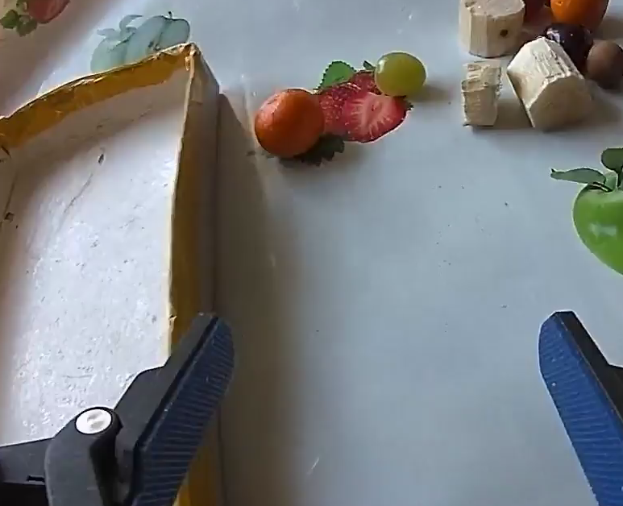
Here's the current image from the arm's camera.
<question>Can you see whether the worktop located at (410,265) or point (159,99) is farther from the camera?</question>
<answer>point (159,99)</answer>
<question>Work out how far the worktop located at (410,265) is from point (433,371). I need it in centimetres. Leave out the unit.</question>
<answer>4.6</answer>
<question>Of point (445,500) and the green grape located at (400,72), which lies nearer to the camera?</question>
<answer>point (445,500)</answer>
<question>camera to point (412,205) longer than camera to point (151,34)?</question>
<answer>No</answer>
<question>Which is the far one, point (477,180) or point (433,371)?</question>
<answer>point (477,180)</answer>
